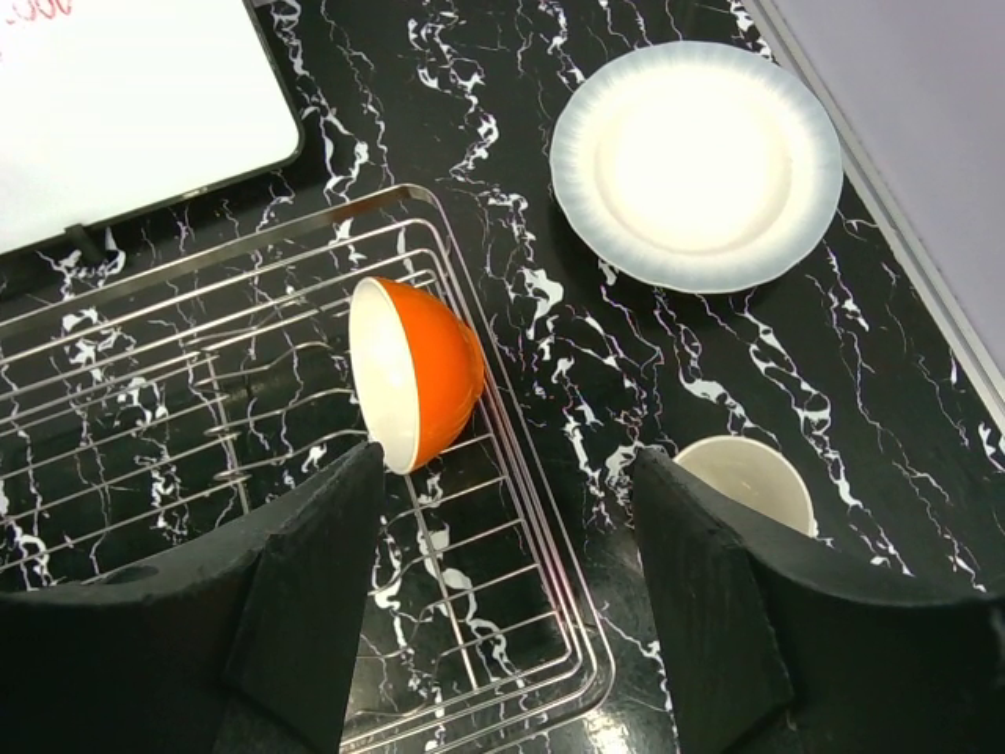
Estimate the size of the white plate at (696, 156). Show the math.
True size ≈ 20.7 cm
Opposite edges: (555, 131), (836, 201)
Size in the image = √((836 − 555)² + (201 − 131)²) = 290 px
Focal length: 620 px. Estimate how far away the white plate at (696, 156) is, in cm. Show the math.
Distance = focal length × true size ÷ size in the image = 620 × 20.7 ÷ 290 = 44.3 cm
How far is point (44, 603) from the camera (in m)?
0.04
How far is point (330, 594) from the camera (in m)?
0.11
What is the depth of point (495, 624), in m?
0.41
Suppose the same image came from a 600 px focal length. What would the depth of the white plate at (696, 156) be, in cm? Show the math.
Distance = focal length × true size ÷ size in the image = 600 × 20.7 ÷ 290 = 42.8 cm
